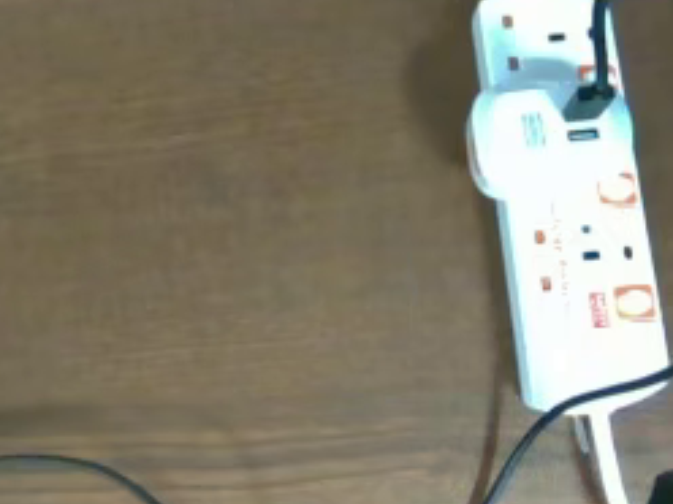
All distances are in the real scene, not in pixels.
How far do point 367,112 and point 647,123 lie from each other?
0.467 feet

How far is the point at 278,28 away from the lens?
47.1 centimetres

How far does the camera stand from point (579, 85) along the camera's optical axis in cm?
40.6

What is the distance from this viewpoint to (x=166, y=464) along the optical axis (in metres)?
0.439

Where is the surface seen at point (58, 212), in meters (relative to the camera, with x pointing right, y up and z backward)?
(-0.148, 0.021, -0.453)

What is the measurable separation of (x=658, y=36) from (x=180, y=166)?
0.260 m

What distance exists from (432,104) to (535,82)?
0.054m

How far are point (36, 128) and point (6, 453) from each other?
0.171 metres

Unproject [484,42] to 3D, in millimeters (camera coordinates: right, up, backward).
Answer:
(73, 105, -445)

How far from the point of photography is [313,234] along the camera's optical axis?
1.499 ft

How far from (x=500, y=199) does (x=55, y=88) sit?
9.48 inches

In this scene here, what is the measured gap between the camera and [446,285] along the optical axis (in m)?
0.455

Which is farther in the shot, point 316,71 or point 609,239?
point 316,71

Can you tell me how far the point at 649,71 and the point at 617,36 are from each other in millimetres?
25

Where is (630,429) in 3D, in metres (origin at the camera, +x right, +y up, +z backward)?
(0.139, -0.084, -0.450)

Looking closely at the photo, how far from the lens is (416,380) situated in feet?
1.473

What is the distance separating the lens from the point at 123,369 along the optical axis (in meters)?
0.445

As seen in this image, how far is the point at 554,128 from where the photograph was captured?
1.332 feet

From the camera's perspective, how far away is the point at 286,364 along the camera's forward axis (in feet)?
1.468

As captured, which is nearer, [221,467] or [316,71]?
[221,467]
